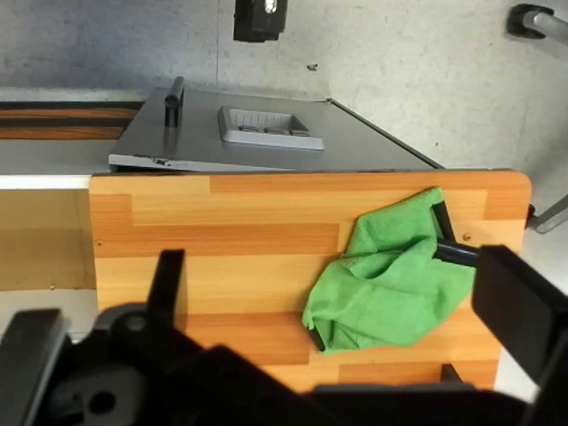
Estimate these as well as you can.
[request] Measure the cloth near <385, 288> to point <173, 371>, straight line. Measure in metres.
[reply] Roughly 0.423 metres in a straight line.
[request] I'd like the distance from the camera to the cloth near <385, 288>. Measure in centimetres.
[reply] Depth: 49.8 centimetres.
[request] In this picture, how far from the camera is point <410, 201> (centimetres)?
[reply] Looks like 49.6 centimetres.
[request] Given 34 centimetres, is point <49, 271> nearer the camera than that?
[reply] nope
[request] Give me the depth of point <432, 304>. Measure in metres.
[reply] The depth is 0.524 metres.
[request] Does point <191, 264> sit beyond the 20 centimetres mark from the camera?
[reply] yep
